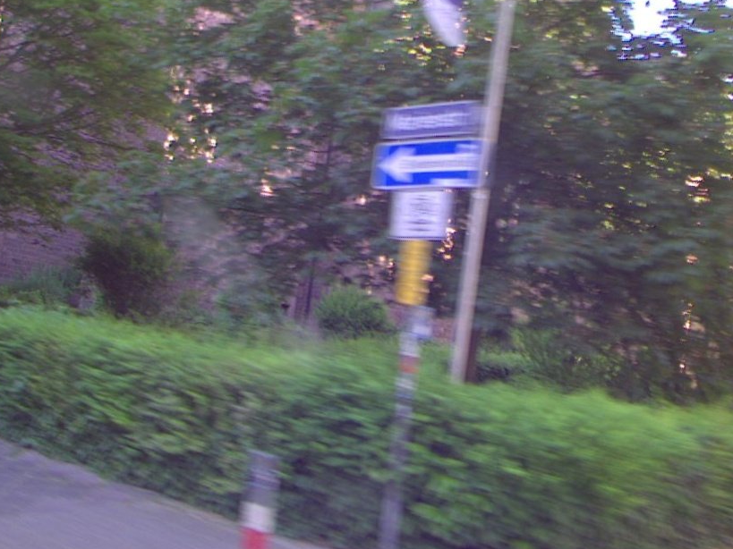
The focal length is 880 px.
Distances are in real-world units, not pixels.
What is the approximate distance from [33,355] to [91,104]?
633 cm

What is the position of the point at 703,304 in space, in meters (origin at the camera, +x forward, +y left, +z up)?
(10.88, -4.23, -0.36)

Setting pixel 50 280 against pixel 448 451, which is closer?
pixel 448 451

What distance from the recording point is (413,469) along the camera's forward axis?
564cm

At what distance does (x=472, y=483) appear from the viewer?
550 cm

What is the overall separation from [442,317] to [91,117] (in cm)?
953

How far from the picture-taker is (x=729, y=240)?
10.7 meters

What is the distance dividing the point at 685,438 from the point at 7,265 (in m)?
24.4

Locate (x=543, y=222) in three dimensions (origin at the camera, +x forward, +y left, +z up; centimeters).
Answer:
(959, -193, 54)

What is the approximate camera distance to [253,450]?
629cm

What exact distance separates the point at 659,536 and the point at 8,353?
20.1 feet

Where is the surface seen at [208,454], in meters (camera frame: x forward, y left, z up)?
(6.65, 1.19, -1.32)

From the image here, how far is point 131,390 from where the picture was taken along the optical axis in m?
7.21

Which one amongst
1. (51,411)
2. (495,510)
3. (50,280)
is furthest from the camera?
(50,280)

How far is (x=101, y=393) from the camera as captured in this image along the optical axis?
7359mm

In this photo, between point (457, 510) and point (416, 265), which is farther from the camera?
point (416, 265)

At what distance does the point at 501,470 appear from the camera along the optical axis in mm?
5433

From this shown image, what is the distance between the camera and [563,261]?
8074mm

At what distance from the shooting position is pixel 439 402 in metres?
5.82

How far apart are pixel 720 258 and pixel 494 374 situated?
46.5 ft

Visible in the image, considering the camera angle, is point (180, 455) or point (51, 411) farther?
point (51, 411)

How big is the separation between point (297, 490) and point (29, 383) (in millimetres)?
3399

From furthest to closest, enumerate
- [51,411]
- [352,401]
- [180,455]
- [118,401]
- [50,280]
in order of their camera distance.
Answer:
1. [50,280]
2. [51,411]
3. [118,401]
4. [180,455]
5. [352,401]
